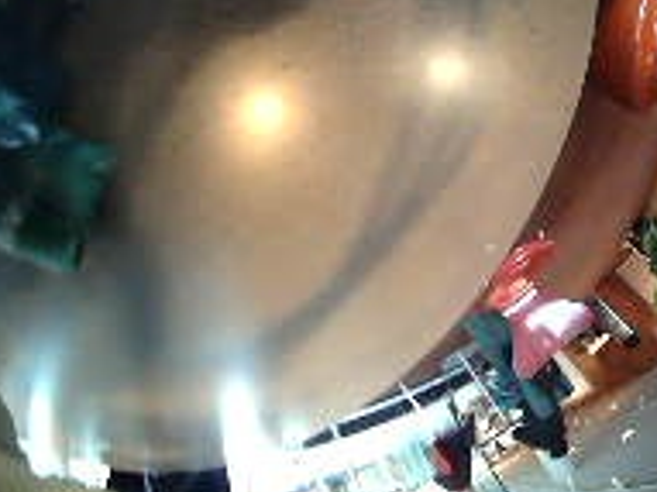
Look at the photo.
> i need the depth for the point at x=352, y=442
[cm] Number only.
233.0
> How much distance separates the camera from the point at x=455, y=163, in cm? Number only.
6.4
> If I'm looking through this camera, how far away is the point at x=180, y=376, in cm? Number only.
8.8
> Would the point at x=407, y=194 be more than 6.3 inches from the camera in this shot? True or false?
False.
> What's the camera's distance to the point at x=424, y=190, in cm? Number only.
6.7
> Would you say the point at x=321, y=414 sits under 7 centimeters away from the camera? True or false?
False.
